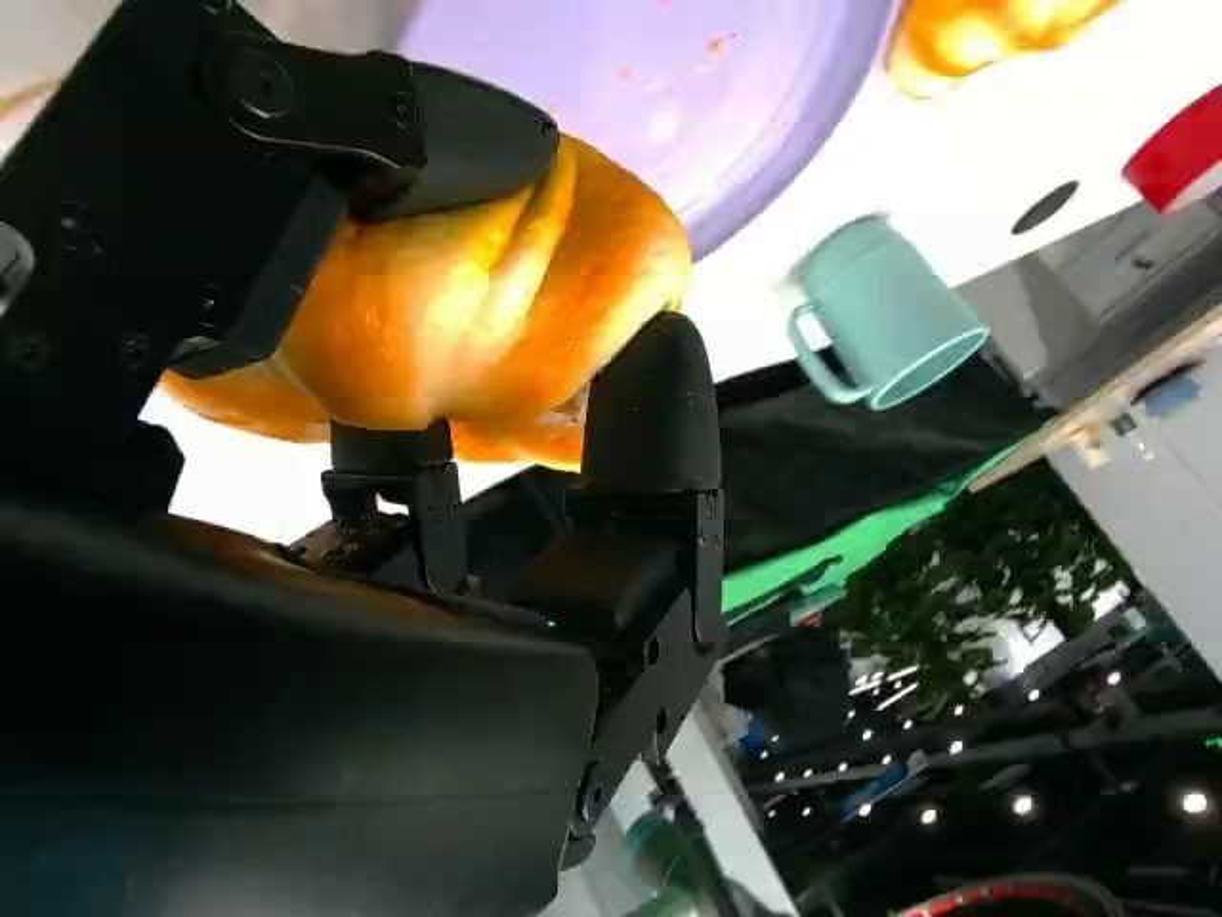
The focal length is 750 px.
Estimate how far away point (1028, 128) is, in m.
0.436
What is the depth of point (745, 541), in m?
0.926
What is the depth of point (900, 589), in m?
3.946
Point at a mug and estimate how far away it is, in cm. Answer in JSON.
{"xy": [902, 329], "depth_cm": 41.6}
